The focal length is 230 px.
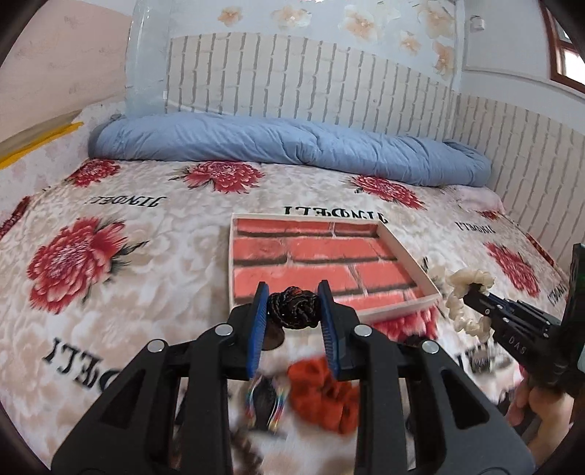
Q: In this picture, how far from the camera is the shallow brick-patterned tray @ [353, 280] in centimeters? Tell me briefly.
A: 36.5 cm from the camera.
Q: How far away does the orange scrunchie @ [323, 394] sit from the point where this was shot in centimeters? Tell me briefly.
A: Maybe 18.2 cm.
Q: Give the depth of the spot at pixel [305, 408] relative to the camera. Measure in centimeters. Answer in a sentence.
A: I'd estimate 17.3 cm.
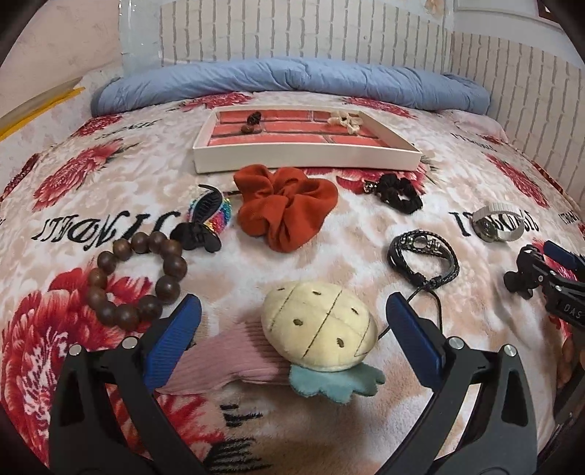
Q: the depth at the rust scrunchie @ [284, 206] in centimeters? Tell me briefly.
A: Somewhere near 17.1 cm.
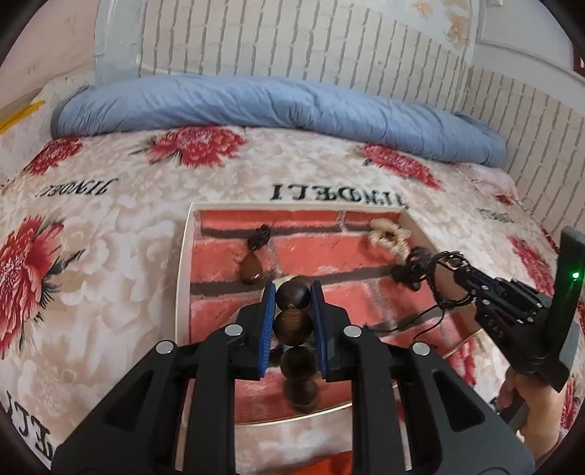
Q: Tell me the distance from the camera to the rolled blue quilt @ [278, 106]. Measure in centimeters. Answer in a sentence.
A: I'd say 59.3 cm.
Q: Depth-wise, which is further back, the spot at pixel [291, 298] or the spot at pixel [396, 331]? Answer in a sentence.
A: The spot at pixel [396, 331], it's more distant.
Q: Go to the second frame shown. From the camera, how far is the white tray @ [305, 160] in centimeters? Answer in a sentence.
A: The depth is 27.6 cm.
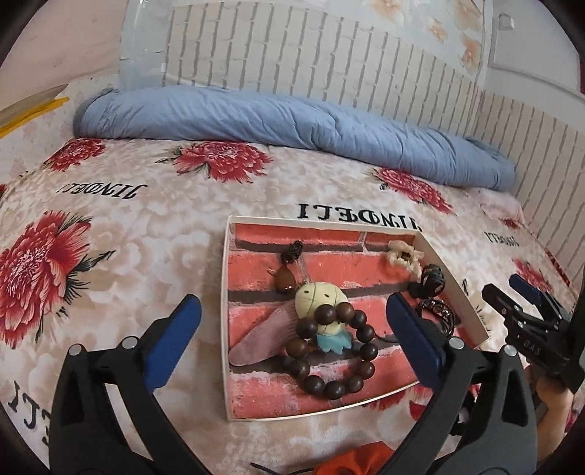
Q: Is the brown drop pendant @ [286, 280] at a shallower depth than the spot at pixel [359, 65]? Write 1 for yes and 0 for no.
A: 1
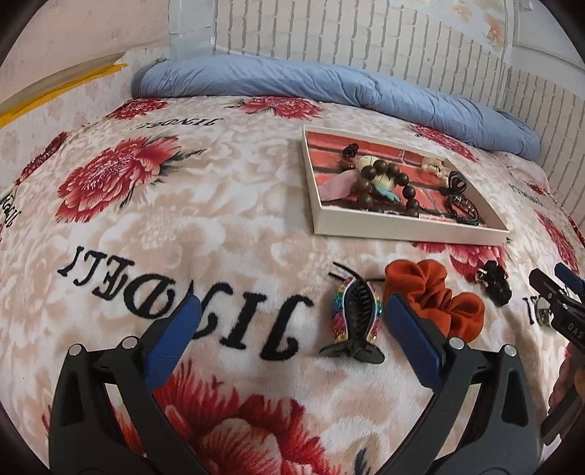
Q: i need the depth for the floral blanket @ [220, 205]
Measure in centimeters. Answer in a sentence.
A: It's about 25.0 cm away.
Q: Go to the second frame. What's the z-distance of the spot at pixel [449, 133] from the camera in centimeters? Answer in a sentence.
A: That's 57.4 cm.
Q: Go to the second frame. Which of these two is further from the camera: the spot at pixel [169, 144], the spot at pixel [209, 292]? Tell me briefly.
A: Probably the spot at pixel [169, 144].
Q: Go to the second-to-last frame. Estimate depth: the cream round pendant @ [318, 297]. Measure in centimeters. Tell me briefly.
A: 20.3 cm from the camera.
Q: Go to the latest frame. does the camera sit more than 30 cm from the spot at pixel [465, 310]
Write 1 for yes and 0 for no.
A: 0
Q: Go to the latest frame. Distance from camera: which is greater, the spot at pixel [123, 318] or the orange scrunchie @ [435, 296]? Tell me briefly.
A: Farther: the orange scrunchie @ [435, 296]
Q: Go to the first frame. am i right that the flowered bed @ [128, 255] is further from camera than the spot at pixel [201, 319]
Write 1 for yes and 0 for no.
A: 1
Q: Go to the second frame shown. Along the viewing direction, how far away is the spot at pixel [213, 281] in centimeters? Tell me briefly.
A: Roughly 15.6 cm from the viewpoint.
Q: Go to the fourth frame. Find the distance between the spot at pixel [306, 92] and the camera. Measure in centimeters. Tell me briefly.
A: Depth: 93.7 cm.
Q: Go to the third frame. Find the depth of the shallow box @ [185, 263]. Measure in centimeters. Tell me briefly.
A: 20.4 cm, roughly.
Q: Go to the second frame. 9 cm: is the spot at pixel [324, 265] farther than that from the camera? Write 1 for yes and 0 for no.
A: 1
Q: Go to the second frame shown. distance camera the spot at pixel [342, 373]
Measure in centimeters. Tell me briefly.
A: Around 8.7 cm.
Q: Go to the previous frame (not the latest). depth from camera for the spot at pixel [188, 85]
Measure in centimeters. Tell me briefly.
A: Roughly 84.3 cm.
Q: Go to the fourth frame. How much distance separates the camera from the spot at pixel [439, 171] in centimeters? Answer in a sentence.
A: It's 72.4 cm away.
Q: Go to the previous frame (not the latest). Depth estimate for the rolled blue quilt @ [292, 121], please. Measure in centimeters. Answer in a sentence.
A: I'd say 63.8 cm.
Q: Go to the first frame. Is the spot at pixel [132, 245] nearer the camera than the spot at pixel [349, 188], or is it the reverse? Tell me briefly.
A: Should be the spot at pixel [132, 245].
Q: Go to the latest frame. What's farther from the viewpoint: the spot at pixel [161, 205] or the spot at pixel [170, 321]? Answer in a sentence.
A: That's the spot at pixel [161, 205].
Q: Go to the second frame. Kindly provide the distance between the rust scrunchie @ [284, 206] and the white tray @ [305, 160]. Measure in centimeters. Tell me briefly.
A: Estimated: 12.9 cm.
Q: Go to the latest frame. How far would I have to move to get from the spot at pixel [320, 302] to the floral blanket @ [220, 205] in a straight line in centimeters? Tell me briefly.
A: About 15.6 cm apart.
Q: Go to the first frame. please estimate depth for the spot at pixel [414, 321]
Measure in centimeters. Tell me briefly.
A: 30.6 cm.
